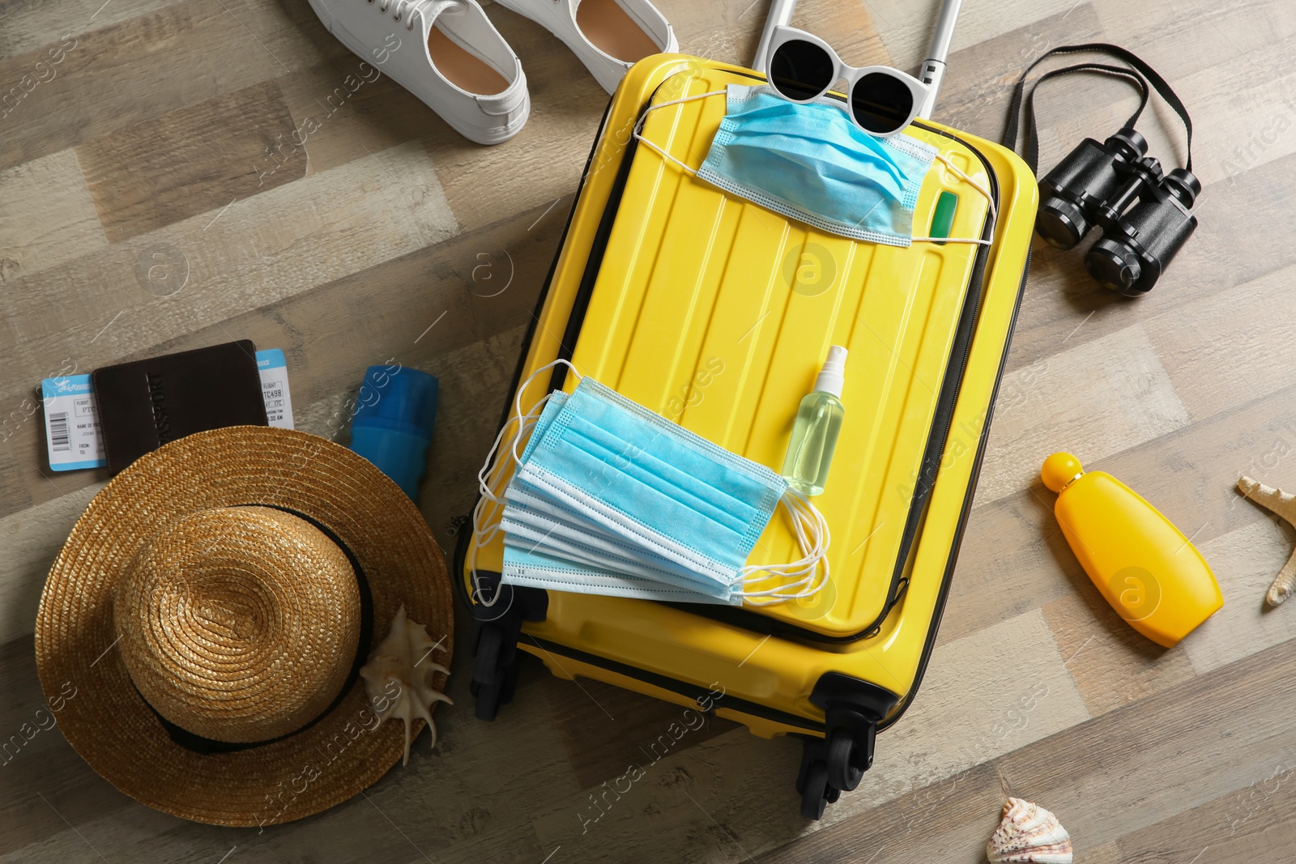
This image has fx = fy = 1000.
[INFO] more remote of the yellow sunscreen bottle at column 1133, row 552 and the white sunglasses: the yellow sunscreen bottle
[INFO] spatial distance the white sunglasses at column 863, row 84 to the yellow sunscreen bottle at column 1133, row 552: 53.1 centimetres
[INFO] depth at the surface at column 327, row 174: 104.8 centimetres
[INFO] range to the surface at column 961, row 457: 79.7 centimetres
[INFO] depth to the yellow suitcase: 77.5 centimetres
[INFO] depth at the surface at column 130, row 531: 88.4 centimetres
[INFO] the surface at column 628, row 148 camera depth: 81.7 centimetres
